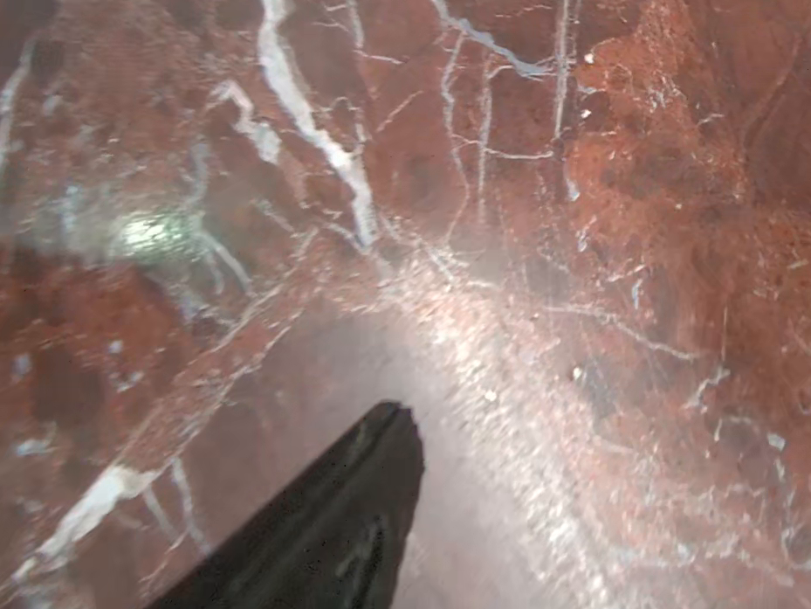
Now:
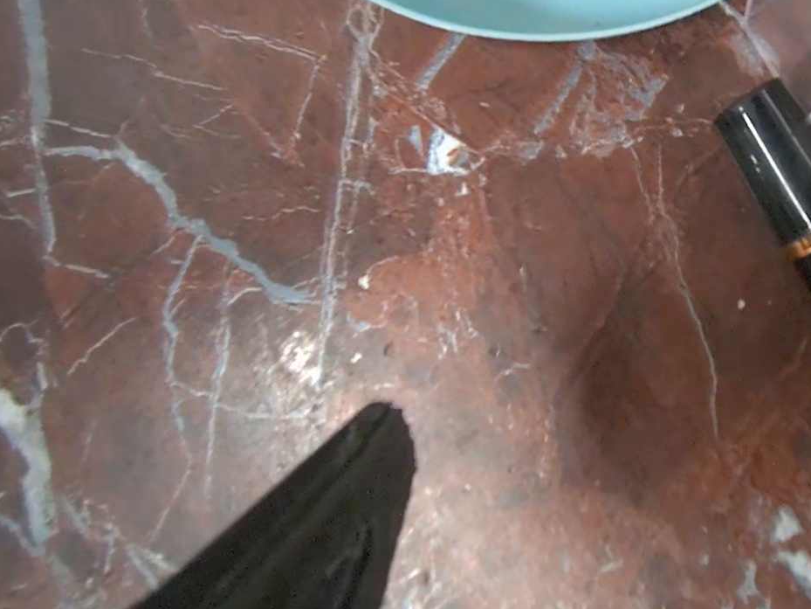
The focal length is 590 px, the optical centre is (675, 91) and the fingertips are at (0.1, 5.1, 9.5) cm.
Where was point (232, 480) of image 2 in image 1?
[498, 201]
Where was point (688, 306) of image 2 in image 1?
out of view
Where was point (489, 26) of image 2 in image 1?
out of view
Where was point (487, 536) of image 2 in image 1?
[695, 242]
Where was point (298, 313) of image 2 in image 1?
[540, 82]
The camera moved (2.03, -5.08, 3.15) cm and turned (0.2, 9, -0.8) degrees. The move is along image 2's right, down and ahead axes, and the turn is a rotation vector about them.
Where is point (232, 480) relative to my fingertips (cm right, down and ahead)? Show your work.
Match in image 1: (498, 201)
Lens distortion: small
Corrected for the turn = (498, 201) rotated by (-0.2, -9, 0.8) degrees = (389, 207)
Shift in y = 207 - 480 = -273 px
Pixels from centre = 207 - 91 = 116 px
Depth = (focal length * move down - pixels from centre * move ahead) / shift = (590 * (-5.08) - 116 * 3.15) / (-273) = (-2997.2 - 365.4) / (-273) = -3362.6 / (-273) = 12.3 cm
Right of the camera ~ -9.2 cm
Down from the camera ~ 7.6 cm
Offset = (right, down, depth) - fingertips = (-9.2, 7.6, 12.3) - (0.1, 5.1, 9.5) = (-9.3, 2.5, 2.8) cm
Would the fingertips close on that exact spot? no
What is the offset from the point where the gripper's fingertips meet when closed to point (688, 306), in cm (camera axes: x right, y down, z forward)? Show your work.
Match in image 1: out of view, so can't triangulate
Depth by eye ~ 13.4 cm
Right of the camera ~ 0.3 cm
Down from the camera ~ 4.6 cm
Offset = (right, down, depth) - fingertips = (0.3, 4.6, 13.4) - (0.1, 5.1, 9.5) = (0.2, -0.5, 3.9) cm
Would the fingertips close on that exact spot? no
